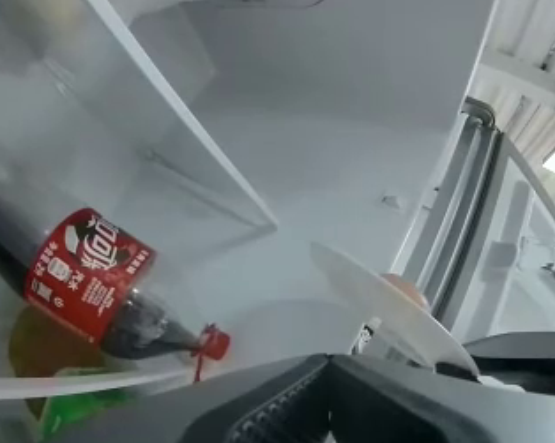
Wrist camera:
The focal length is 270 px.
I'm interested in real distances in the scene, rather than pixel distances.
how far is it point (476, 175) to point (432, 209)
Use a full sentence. As the crow flies, point (476, 175) to point (432, 209) is 0.078 meters.
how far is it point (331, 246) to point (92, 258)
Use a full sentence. As the crow flies, point (331, 246) to point (92, 258) is 0.229 meters.
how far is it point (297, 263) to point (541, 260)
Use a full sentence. As the crow flies, point (297, 263) to point (541, 260) is 0.289 meters.
